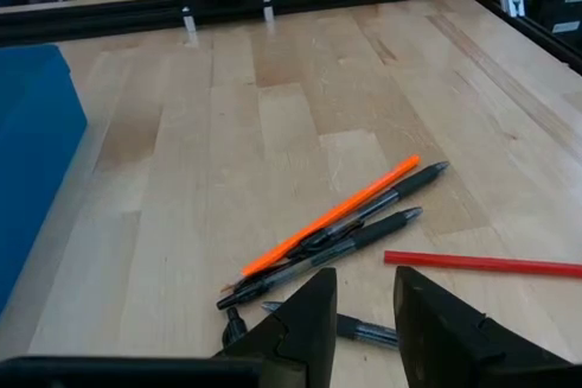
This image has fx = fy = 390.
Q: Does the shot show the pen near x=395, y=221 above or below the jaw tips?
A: Above
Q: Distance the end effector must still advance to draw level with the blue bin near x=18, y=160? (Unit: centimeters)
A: Approx. 14.2 cm
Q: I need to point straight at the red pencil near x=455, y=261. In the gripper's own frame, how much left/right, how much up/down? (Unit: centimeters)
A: Right: 6.4 cm, then down: 4.8 cm
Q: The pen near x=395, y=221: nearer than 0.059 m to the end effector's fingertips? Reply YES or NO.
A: NO
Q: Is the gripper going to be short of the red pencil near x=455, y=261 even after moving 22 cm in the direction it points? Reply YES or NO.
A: NO
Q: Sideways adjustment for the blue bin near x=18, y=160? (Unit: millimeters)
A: Left: 210 mm
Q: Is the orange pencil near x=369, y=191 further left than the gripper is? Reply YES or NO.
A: NO
